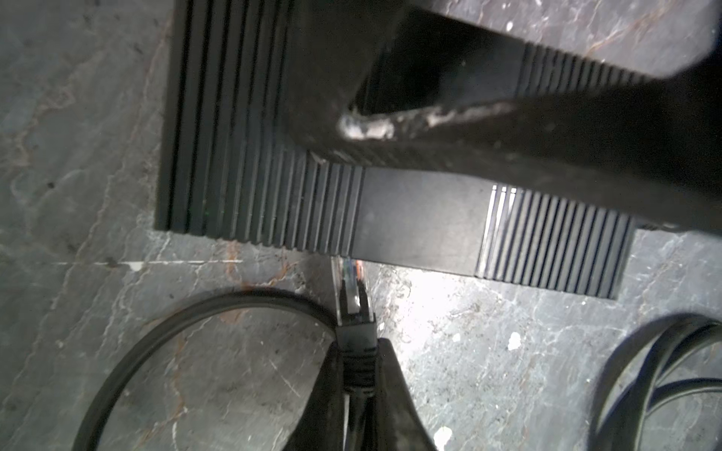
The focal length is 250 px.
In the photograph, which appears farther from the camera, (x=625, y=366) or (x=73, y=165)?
(x=625, y=366)

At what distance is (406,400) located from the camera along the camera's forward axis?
64 mm

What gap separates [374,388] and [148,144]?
0.341 feet

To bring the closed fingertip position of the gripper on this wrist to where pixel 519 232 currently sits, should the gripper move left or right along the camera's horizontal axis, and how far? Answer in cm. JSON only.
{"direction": "right", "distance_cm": 5.3}

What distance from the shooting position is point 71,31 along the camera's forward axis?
8.0cm

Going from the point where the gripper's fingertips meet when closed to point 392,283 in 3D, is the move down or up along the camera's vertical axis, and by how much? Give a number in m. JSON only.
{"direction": "up", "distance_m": 0.025}

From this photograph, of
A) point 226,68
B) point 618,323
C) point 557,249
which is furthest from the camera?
point 618,323

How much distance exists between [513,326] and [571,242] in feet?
0.149

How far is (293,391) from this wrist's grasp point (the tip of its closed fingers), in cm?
3.2

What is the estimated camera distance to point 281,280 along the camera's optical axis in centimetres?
9.6

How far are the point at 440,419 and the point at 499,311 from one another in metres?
0.052

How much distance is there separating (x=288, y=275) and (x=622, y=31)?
0.161 meters

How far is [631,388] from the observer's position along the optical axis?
0.115 metres

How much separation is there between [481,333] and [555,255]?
45 millimetres

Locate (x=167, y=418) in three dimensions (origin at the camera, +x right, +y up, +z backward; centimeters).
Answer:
(-7.4, -7.4, -9.7)

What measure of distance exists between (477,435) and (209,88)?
163 millimetres

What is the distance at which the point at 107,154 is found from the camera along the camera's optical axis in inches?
3.34

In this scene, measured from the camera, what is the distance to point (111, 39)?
0.081 meters

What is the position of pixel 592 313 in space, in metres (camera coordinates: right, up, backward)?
(0.106, -0.043, -0.115)

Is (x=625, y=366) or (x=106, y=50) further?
(x=625, y=366)

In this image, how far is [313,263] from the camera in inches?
3.82

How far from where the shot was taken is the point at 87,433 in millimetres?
91

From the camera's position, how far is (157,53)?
8.3 cm

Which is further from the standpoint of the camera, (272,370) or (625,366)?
(625,366)

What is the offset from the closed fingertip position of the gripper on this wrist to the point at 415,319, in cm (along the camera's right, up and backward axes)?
(2.4, 1.0, -1.1)

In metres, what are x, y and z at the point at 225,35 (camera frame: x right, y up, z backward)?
(-0.034, 0.042, -0.065)

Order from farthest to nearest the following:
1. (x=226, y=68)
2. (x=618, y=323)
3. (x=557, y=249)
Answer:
(x=618, y=323) > (x=557, y=249) > (x=226, y=68)
